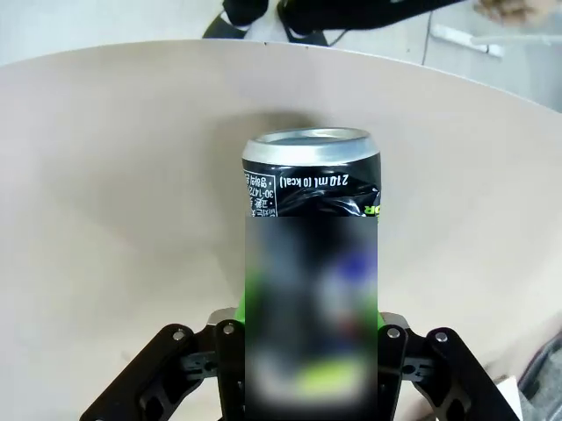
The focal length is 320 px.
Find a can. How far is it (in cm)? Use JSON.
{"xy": [317, 171], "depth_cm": 10.5}
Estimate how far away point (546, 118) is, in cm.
19.9
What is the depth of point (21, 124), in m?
0.114
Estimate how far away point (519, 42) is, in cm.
114.8
